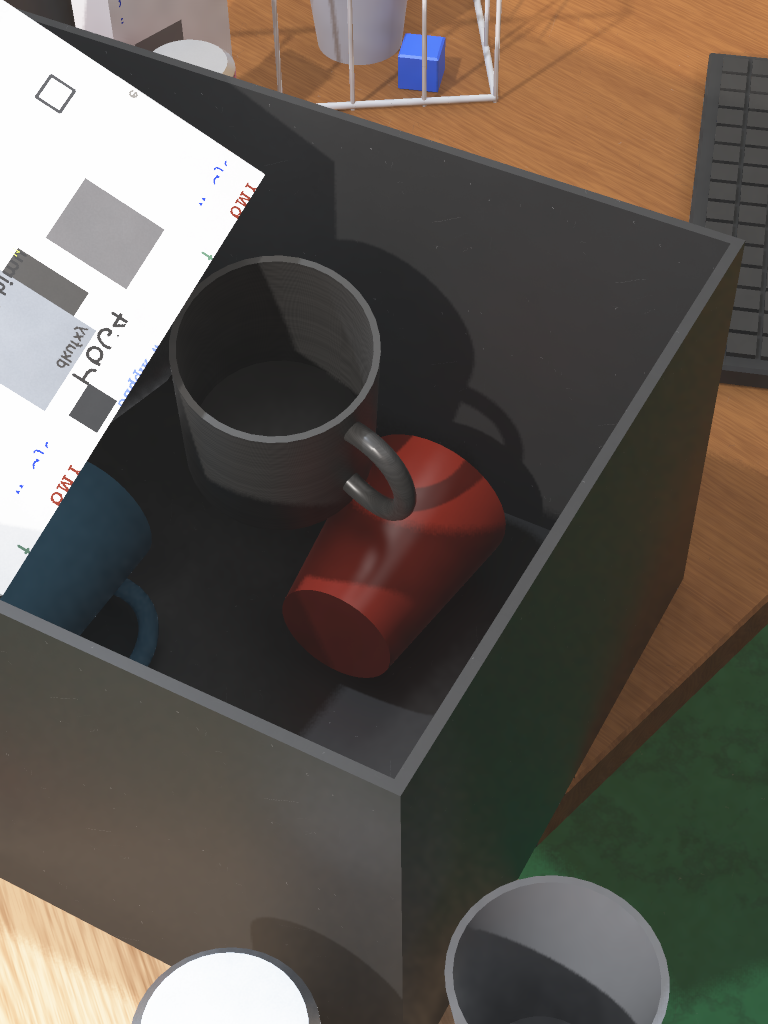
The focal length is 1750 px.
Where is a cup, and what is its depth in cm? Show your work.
Position in the image: (393, 563)
Edge pixels: (325, 664), (462, 458)
Size in the image = √((462 − 325)² + (664 − 458)²) = 247 px
Actual size ≈ 11.7 cm
Depth = focal length × actual size ÷ size in the image = 1750 × 11.7 ÷ 247 = 82.9 cm
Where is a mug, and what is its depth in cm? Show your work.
Position in the image: (283, 381)
Edge pixels: (257, 257), (311, 524)
Size in the image = √((311 − 257)² + (524 − 257)²) = 272 px
Actual size ≈ 12.9 cm
Depth = focal length × actual size ÷ size in the image = 1750 × 12.9 ÷ 272 = 83.0 cm
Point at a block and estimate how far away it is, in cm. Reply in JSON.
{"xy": [414, 62], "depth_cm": 114.2}
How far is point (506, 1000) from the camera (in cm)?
71.0
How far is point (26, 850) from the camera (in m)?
0.73
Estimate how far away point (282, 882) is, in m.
0.63
